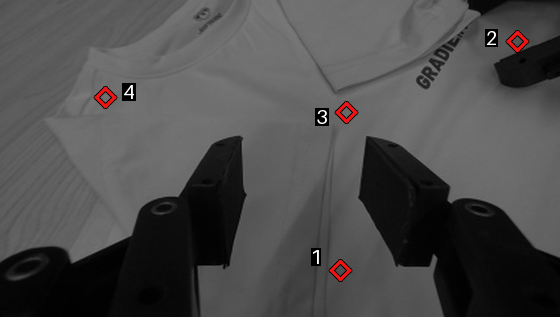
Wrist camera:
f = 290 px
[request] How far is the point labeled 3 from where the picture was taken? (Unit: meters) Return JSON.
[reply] {"result_m": 0.170}
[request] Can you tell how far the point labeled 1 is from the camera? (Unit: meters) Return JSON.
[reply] {"result_m": 0.135}
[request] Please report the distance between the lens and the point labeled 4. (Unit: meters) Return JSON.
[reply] {"result_m": 0.183}
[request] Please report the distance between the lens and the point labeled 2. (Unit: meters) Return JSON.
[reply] {"result_m": 0.184}
